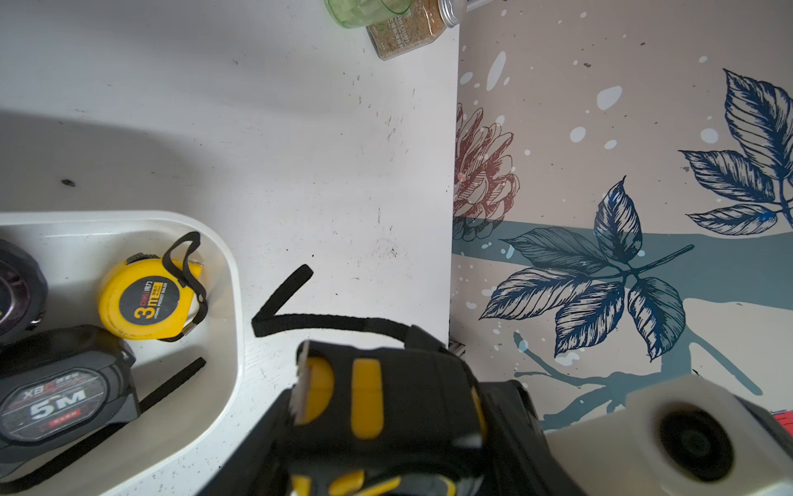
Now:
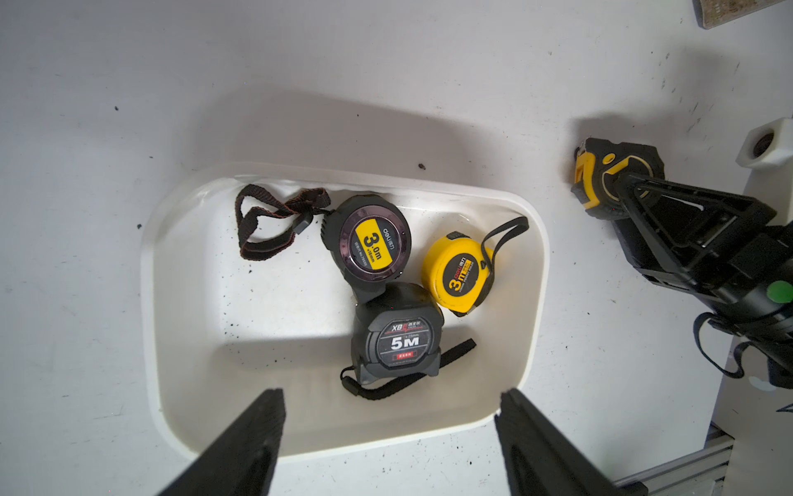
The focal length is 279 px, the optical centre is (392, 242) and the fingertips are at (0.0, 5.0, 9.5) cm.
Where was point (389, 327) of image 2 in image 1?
[16, 396]
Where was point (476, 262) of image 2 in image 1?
[172, 282]
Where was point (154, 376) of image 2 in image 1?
out of view
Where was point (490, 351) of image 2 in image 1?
[215, 367]
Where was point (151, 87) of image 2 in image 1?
out of view
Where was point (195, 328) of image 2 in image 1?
out of view
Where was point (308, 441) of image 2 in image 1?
out of view
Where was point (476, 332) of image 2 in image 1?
[205, 348]
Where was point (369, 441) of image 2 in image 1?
out of view
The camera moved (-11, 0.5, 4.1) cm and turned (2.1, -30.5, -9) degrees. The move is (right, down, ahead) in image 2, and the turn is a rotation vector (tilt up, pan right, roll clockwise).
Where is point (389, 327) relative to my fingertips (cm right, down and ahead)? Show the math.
Match in image 1: (16, 396)
Lens distortion: small
With the camera's turn undone = (16, 396) rotated by (-2.1, 30.5, 9) degrees = (260, 320)
Parallax in x = 260 - 389 = -129 px
Pixels from centre = 260 - 392 = -132 px
Depth = (focal length × move right - pixels from centre × move ahead) / parallax = (279 × (-11) - (-132) × 4.1) / (-129) = (-3069 - (-541.2)) / (-129) = -2527.8 / (-129) = 19.6 cm
Right of the camera ≈ -0.2 cm
Down from the camera ≈ 5.6 cm
Offset = (right, down, depth) - fingertips = (-0.2, 5.6, 19.6) - (0.0, 5.0, 9.5) = (-0.2, 0.6, 10.1) cm
If I closed now, would that point be between the fingertips? no
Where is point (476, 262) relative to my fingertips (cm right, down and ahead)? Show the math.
Match in image 1: (172, 282)
Lens distortion: small
With the camera's turn undone = (172, 282) rotated by (-2.1, 30.5, 9) degrees = (350, 266)
Parallax in x = 350 - 476 = -126 px
Pixels from centre = 350 - 392 = -42 px
Depth = (focal length × move right - pixels from centre × move ahead) / parallax = (279 × (-11) - (-42) × 4.1) / (-126) = (-3069 - (-172.2)) / (-126) = -2896.8 / (-126) = 23.0 cm
Right of the camera ≈ 7.0 cm
Down from the camera ≈ 1.5 cm
Offset = (right, down, depth) - fingertips = (7.0, 1.5, 23.0) - (0.0, 5.0, 9.5) = (7.0, -3.5, 13.5) cm
If I closed now, would that point be between the fingertips? no
